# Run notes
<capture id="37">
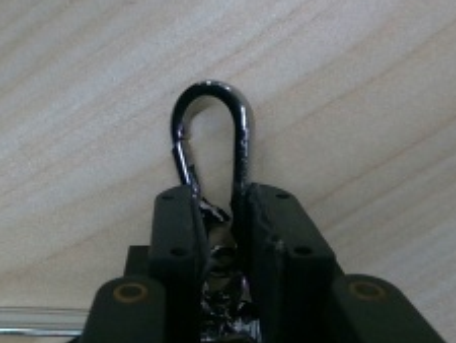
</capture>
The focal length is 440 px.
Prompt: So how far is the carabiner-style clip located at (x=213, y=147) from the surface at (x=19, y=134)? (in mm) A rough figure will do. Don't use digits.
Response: Fifty-three millimetres.

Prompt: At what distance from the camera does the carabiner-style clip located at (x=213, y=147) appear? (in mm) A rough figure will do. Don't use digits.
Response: One hundred sixteen millimetres.

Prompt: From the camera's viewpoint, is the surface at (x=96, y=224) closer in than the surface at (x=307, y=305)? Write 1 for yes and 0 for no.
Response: 0

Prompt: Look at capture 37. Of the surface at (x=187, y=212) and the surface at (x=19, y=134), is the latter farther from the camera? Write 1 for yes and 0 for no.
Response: 1

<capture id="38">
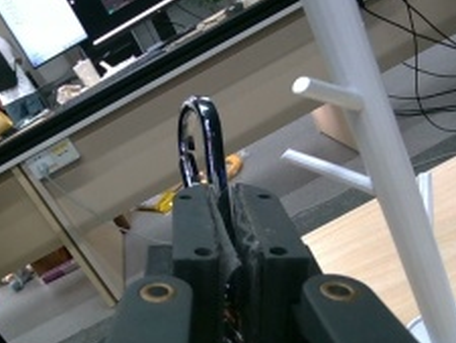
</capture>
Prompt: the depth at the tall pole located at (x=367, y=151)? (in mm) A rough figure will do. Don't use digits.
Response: Two hundred twenty-two millimetres.

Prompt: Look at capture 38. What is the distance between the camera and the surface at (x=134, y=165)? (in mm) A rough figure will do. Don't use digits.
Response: One thousand seven hundred sixteen millimetres.

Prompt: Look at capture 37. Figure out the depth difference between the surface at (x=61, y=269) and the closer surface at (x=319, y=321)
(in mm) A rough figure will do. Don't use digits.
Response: Thirty-nine millimetres.

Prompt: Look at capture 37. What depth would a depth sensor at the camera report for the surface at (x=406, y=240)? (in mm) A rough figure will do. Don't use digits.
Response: One hundred twelve millimetres.

